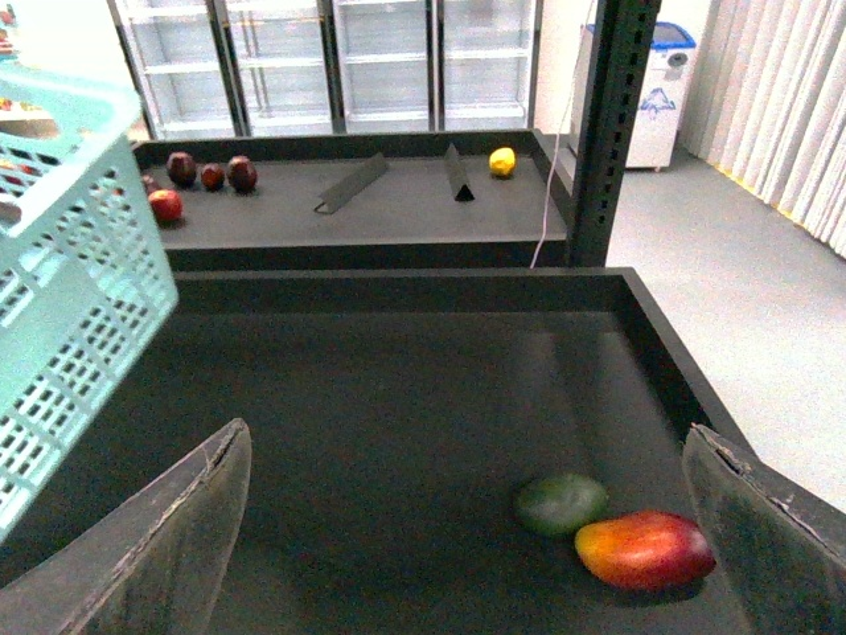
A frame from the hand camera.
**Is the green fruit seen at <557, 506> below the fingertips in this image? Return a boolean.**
True.

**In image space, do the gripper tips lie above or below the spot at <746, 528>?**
In the photo, the gripper tips are above the spot at <746, 528>.

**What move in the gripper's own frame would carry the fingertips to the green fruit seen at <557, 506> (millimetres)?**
It's 120 millimetres to the right, 334 millimetres down and 274 millimetres forward.

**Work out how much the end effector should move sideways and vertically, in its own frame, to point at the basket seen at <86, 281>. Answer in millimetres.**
The sideways and vertical offset from the gripper's axis to the basket seen at <86, 281> is 247 millimetres to the left and 89 millimetres down.

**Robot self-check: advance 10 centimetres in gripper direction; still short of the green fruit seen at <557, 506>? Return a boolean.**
True

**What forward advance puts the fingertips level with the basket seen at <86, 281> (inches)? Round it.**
Something like 10 inches.

